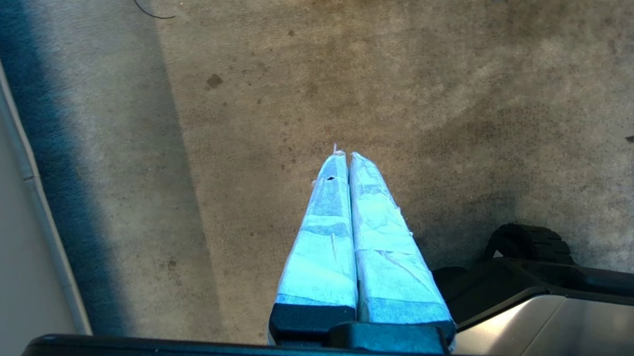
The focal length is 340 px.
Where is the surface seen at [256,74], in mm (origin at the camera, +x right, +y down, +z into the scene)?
(-95, -161, 517)

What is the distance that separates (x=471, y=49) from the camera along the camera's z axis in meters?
0.506

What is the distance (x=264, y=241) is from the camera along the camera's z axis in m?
0.583

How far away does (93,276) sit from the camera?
1.975ft

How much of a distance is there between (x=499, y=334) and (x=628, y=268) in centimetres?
44.1

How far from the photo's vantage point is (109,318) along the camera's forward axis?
2.043 ft

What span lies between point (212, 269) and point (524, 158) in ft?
1.854

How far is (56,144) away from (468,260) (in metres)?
0.730

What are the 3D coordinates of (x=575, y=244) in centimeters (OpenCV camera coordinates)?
(45.2, 11.6, 58.0)

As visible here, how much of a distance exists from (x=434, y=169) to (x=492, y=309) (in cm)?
25.5

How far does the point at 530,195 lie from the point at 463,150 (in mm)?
143

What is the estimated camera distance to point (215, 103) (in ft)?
1.733

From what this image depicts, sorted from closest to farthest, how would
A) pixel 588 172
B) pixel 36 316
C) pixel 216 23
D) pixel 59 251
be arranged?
pixel 36 316
pixel 59 251
pixel 216 23
pixel 588 172

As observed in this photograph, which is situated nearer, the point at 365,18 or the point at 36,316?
the point at 36,316

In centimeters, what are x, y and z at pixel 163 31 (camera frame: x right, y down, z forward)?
(-23.3, -22.4, 50.5)

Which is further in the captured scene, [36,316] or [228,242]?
[228,242]

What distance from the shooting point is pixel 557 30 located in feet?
1.637

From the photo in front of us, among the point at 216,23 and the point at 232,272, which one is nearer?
the point at 216,23

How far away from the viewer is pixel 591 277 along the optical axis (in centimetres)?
36.4

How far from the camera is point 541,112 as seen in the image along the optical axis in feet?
1.730

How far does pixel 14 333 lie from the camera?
1.153 ft

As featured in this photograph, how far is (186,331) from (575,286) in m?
0.619

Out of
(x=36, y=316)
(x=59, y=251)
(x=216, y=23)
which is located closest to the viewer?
(x=36, y=316)
